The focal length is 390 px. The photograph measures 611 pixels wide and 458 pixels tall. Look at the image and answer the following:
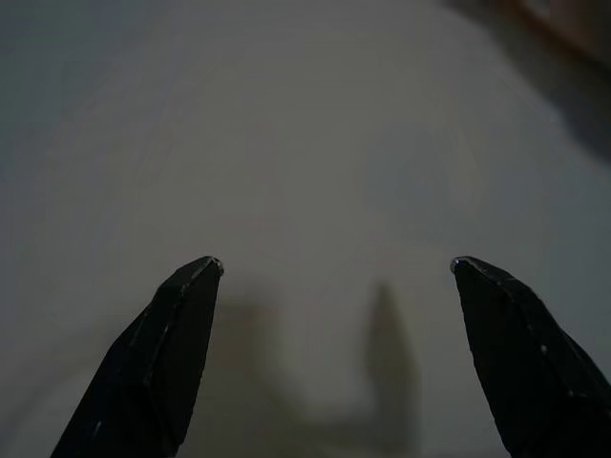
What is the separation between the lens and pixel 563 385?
0.205ft

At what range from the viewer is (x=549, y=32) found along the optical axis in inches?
8.02

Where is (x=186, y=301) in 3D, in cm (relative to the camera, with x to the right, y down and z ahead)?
(-2.5, 1.6, 8.1)

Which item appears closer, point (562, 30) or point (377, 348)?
point (377, 348)

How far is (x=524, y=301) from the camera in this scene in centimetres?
7.7

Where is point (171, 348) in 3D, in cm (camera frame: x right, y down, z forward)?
(-2.6, 2.3, 7.3)

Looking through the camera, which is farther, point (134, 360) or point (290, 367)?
point (290, 367)

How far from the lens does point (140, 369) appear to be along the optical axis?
2.57 inches

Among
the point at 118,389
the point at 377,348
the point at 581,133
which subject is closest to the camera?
the point at 118,389

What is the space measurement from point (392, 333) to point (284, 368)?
0.045 metres

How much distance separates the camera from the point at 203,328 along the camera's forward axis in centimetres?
9.4

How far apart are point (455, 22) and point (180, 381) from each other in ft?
0.771

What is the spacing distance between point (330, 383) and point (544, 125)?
0.154m

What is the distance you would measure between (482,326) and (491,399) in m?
0.015

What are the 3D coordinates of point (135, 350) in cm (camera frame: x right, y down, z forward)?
(-3.1, 2.2, 6.9)

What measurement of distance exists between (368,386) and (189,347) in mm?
91

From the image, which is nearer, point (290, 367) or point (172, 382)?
point (172, 382)

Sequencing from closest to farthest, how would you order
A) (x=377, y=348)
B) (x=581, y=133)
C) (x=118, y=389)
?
(x=118, y=389) < (x=377, y=348) < (x=581, y=133)

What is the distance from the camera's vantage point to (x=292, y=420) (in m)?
0.148

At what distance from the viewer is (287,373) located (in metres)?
0.154

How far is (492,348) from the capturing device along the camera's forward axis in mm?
85

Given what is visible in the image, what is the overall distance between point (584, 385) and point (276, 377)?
113mm

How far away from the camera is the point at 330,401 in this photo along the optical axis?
150 millimetres
